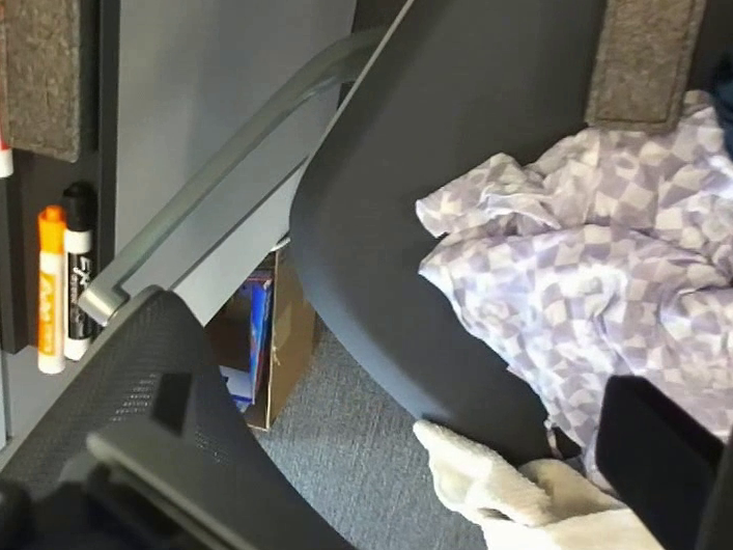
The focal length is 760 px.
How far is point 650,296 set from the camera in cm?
49.2

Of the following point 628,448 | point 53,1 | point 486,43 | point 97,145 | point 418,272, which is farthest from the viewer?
point 418,272

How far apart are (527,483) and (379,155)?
25.9cm

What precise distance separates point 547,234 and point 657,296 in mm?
74

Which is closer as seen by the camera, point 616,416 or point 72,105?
point 616,416

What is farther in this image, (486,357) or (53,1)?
(486,357)

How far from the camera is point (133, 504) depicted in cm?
10.2

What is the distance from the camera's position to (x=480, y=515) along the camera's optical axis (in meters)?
0.611

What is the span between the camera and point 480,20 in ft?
1.557

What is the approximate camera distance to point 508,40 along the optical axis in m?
0.476

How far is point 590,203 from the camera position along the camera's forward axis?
49.2cm

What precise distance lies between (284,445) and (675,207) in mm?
1287

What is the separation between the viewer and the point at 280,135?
0.999m

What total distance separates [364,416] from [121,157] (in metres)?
1.057

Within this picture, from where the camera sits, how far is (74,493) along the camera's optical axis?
10.9 centimetres

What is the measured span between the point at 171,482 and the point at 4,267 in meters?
0.406

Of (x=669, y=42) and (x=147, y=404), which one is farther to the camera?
(x=669, y=42)

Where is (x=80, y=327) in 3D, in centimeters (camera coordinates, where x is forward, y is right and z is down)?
(45.8, -18.0, 3.3)

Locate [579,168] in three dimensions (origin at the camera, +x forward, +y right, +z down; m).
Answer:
(0.486, 0.126, -0.064)

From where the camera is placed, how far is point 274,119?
477 millimetres

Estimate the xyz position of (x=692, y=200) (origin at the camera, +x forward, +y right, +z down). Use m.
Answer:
(0.466, 0.182, -0.042)

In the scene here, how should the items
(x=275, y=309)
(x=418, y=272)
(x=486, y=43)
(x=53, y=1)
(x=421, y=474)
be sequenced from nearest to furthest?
(x=53, y=1), (x=486, y=43), (x=418, y=272), (x=275, y=309), (x=421, y=474)

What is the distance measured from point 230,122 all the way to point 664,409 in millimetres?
710
